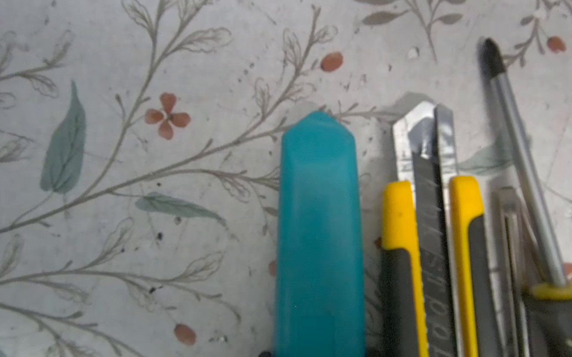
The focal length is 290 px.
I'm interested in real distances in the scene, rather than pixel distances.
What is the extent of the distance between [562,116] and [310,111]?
0.085m

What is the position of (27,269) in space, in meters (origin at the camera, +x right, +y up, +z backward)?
(-0.087, -0.030, -0.108)

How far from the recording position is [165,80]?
0.350 feet

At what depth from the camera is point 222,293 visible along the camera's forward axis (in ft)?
0.326

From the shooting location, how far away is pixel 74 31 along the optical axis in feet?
0.366

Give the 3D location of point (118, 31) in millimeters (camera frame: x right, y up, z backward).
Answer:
(-56, 46, -110)

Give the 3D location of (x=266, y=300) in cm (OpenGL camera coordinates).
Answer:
(-0.6, -3.9, -9.7)

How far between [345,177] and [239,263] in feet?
0.146

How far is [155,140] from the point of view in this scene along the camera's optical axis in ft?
0.346

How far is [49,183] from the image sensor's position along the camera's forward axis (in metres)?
0.109

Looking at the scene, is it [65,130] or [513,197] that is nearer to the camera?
[513,197]

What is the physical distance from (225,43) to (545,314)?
12.4cm

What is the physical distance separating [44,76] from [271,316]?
0.109 m

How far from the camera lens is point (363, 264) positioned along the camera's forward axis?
86mm

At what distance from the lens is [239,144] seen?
0.335 feet

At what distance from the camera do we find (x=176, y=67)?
0.107 metres

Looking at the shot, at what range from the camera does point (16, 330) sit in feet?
0.349

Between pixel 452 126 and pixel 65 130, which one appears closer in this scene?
pixel 452 126

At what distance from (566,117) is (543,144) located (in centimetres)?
1.2

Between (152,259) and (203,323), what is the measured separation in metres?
0.027

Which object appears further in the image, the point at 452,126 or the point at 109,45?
the point at 109,45
